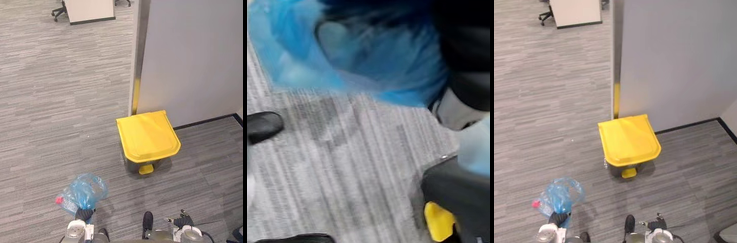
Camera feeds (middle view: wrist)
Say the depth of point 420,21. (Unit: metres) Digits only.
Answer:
0.070
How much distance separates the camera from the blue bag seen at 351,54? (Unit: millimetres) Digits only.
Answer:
90
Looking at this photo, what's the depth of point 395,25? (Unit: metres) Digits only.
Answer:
0.073
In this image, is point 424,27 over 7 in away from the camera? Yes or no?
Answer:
No.
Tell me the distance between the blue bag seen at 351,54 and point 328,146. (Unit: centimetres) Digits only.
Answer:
54.5
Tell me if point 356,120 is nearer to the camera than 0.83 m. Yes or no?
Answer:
Yes.
